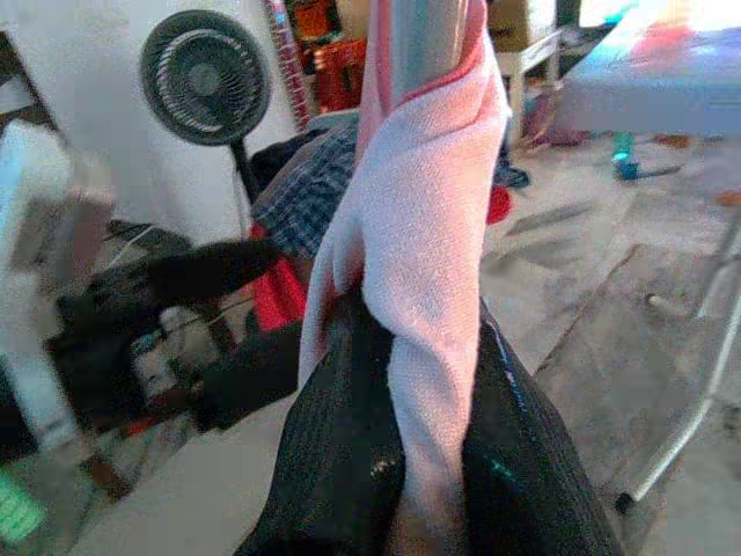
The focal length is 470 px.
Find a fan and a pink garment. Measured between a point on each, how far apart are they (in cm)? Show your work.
Fan: pixel (204, 70), depth ≈ 90.6 cm
Pink garment: pixel (405, 234), depth ≈ 6.2 cm
Gap across the image ≈ 50.8 cm
Depth gap = 90.6 - 6.2 = 84.4 cm
Total distance = sqrt(gap across the image^2 + depth gap^2) = sqrt(50.8^2 + 84.4^2) = 98.5 cm
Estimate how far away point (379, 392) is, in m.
0.06
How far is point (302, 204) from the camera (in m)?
0.51
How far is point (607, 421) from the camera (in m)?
0.92
